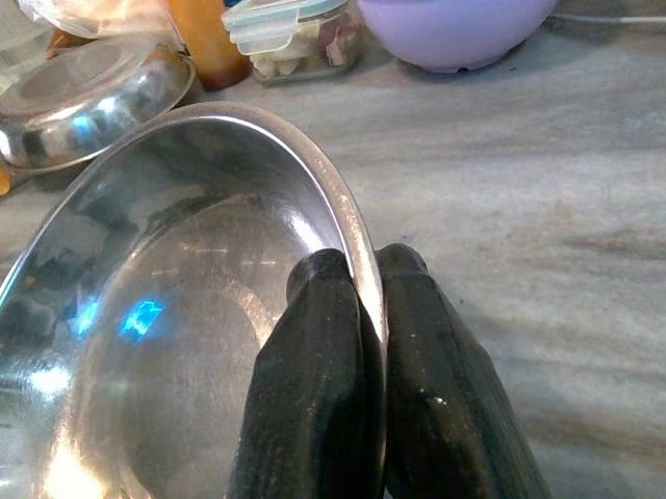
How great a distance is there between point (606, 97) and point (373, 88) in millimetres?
121

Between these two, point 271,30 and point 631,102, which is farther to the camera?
point 271,30

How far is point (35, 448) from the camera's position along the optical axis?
14.5 cm

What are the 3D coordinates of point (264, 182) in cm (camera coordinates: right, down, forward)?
(-2.2, -1.9, 13.4)

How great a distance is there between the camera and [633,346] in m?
0.11

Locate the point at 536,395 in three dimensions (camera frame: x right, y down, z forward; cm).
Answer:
(5.4, 4.0, 11.1)

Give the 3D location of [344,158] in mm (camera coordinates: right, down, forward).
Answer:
(6, -43, 215)

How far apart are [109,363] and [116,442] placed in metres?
0.03

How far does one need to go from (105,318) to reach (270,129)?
108 millimetres

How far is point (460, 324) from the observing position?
0.07m

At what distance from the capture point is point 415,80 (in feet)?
0.81

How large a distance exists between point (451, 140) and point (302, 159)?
0.12 m

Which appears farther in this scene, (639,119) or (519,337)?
(639,119)

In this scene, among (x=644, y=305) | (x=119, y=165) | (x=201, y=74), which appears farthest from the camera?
(x=201, y=74)

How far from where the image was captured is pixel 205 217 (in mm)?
156

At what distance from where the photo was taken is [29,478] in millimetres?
142

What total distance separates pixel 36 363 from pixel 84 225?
5.4 cm

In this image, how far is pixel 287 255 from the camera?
0.434 feet

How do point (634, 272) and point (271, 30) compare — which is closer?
point (634, 272)

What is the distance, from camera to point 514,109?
201 mm

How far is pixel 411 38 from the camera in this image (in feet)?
0.75

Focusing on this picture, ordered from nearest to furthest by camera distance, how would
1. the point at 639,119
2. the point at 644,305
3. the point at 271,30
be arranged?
the point at 644,305 → the point at 639,119 → the point at 271,30

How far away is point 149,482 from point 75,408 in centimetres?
4.7
